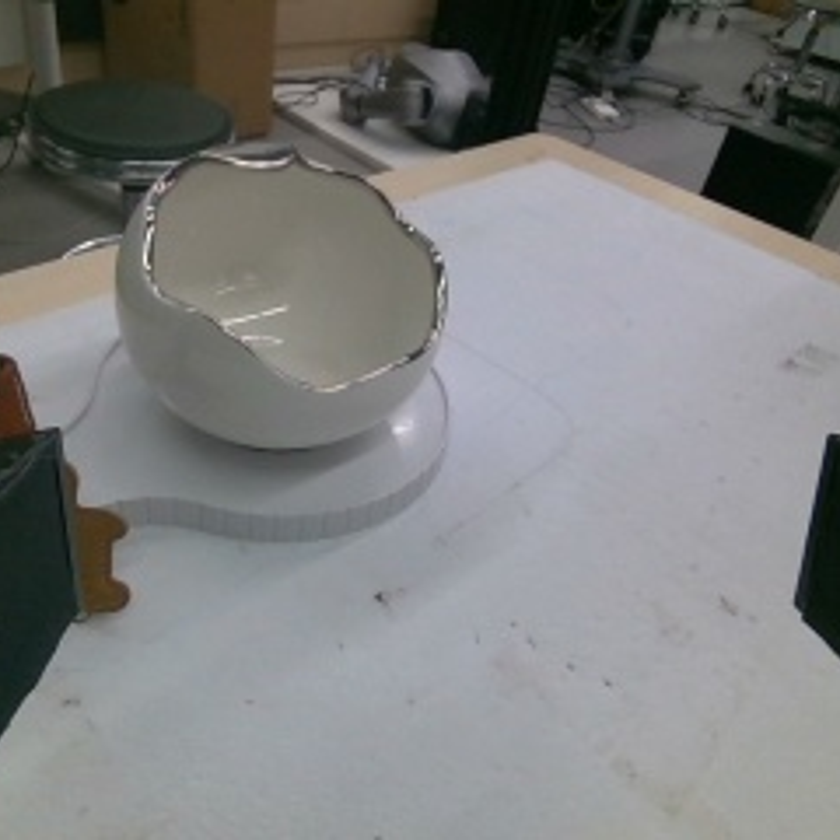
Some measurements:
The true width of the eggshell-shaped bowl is 13.1 centimeters.
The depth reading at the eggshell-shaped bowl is 35.0 centimeters.
